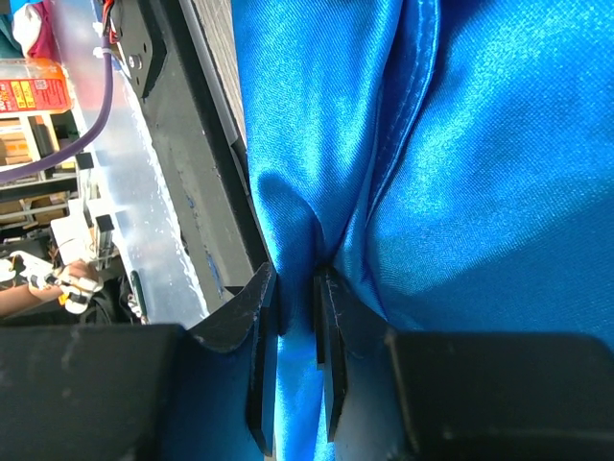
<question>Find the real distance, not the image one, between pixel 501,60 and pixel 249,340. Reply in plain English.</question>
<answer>They're about 0.081 meters apart.</answer>
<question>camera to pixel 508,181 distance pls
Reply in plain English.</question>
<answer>Maybe 0.088 meters.</answer>
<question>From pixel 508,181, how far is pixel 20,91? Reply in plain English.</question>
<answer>Straight line: 0.741 meters.</answer>
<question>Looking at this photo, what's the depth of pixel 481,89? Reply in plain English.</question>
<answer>Around 0.086 meters.</answer>
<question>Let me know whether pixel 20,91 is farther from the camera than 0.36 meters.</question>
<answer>Yes</answer>
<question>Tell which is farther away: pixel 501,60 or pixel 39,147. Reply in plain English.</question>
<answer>Pixel 39,147 is more distant.</answer>
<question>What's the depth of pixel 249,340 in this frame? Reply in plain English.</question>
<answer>It's roughly 0.078 meters from the lens.</answer>
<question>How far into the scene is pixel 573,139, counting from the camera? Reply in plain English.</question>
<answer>That's 0.076 meters.</answer>
